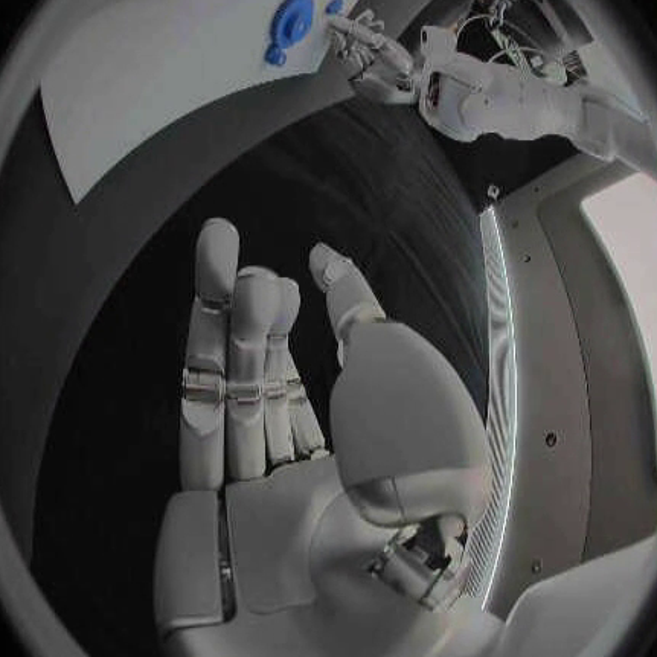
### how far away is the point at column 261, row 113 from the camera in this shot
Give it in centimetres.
24.8 cm

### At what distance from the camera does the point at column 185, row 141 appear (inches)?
6.2 in

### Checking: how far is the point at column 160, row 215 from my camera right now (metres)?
0.198 m

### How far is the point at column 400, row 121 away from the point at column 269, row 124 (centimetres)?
197.9 cm

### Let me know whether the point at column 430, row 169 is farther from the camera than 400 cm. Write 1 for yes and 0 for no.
0

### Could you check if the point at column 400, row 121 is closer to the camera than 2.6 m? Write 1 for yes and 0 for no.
1

